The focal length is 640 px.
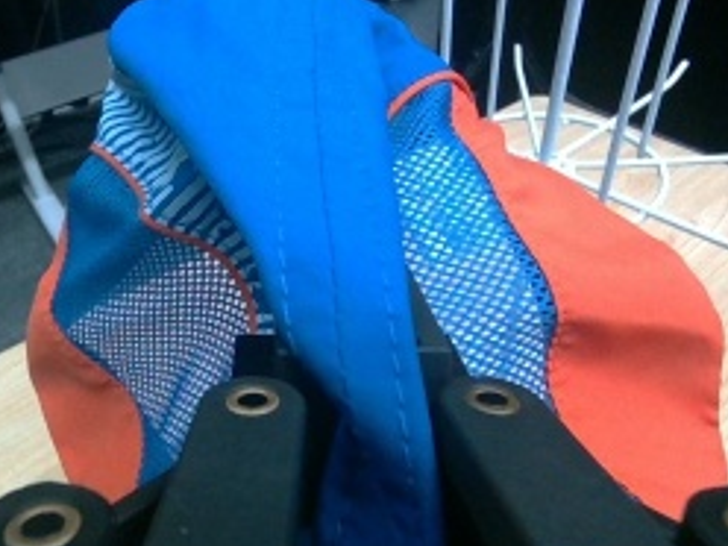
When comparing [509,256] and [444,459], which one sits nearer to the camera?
[444,459]

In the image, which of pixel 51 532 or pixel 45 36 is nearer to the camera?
pixel 51 532

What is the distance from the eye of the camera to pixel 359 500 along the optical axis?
76 mm

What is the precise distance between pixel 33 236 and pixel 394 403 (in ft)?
5.466

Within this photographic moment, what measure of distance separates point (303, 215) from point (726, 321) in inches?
19.67

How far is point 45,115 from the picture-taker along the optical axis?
193.1 cm

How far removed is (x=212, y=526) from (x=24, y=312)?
4.794 ft

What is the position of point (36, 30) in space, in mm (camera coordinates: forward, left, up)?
(1611, 879, 654)

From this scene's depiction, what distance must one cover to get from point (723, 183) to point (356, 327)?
2.155 feet

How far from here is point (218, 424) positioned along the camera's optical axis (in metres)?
0.068

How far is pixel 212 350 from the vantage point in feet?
0.402

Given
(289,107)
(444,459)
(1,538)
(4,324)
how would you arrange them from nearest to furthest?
1. (1,538)
2. (444,459)
3. (289,107)
4. (4,324)

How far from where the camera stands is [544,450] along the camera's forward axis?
69mm

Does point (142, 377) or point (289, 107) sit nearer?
point (289, 107)

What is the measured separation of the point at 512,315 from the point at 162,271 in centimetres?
7.0

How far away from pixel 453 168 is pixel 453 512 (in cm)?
9.3

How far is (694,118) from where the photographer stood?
47.53 inches

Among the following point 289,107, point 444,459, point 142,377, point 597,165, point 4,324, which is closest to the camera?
point 444,459

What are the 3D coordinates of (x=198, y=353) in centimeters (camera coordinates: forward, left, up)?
(12.5, 3.3, -1.6)

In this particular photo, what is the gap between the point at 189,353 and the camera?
0.414 ft

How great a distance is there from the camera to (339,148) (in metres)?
0.096

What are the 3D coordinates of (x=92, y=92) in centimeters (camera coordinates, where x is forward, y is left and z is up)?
(154.1, 68.9, 46.0)

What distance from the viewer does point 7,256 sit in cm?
145.4
